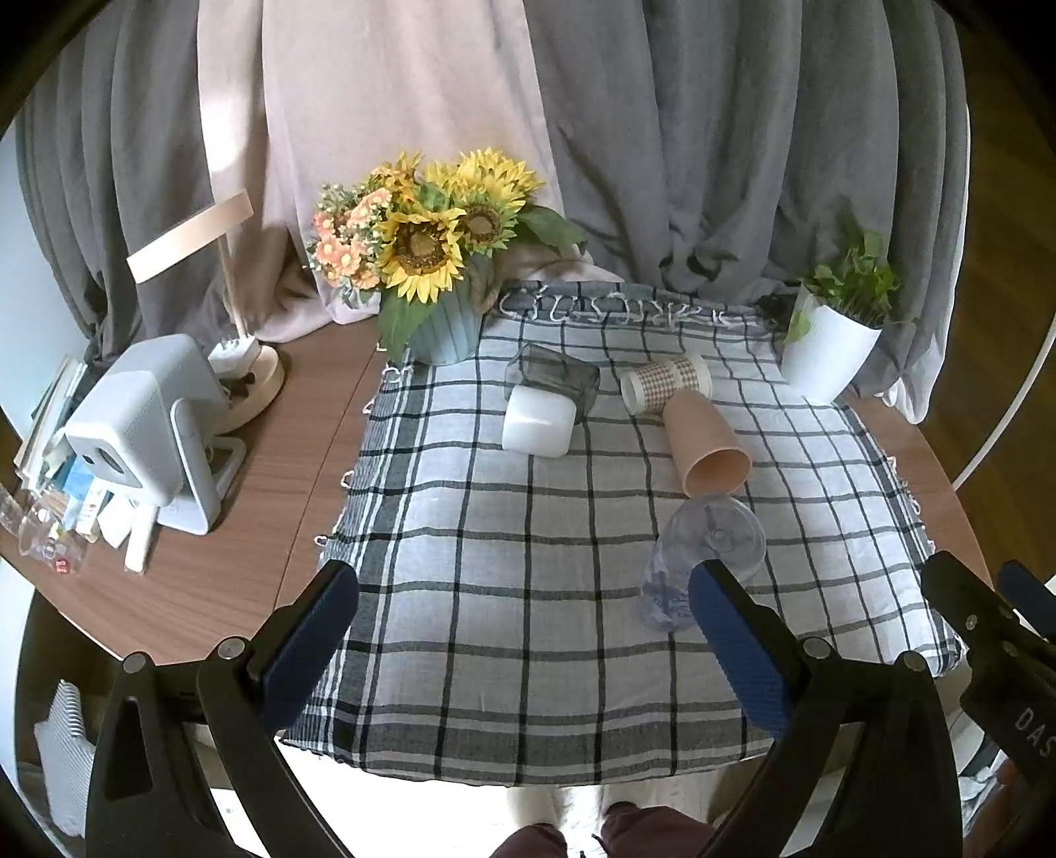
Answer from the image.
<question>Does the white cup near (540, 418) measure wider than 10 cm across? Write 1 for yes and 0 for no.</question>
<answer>0</answer>
